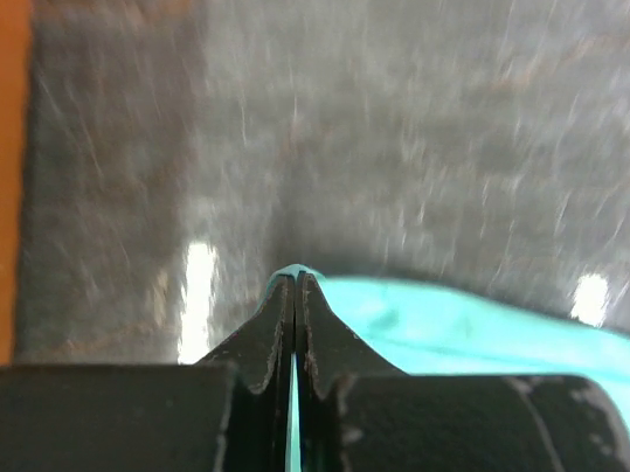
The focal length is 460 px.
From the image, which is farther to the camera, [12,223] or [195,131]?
[195,131]

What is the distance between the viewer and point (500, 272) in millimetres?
184

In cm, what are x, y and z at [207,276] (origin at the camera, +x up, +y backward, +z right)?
(-1.6, -17.8, -4.2)

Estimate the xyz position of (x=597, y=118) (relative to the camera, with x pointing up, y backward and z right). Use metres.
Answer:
(0.046, -0.180, 0.110)

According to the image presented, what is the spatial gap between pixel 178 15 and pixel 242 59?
29 millimetres

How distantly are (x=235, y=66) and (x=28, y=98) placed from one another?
8.0 cm

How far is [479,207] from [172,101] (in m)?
0.126

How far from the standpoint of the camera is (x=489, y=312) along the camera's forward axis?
18.3 centimetres

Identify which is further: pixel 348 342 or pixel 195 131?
pixel 195 131

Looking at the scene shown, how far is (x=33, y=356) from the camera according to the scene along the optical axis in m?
0.178

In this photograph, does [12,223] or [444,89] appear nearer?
[12,223]

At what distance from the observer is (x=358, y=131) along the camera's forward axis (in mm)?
176

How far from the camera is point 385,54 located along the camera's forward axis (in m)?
0.174

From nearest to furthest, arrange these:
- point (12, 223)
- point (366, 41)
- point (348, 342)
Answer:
point (348, 342) → point (12, 223) → point (366, 41)

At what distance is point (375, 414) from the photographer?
0.032 metres

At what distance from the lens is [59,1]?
0.544ft

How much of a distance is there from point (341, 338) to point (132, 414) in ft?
0.209

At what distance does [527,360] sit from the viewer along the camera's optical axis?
18.4cm

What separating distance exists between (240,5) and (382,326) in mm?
134

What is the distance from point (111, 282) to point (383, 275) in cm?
10.7

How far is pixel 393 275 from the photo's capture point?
0.182m

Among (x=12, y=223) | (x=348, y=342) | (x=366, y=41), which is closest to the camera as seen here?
(x=348, y=342)

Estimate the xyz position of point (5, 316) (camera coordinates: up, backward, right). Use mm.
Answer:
(-27, -148, -103)
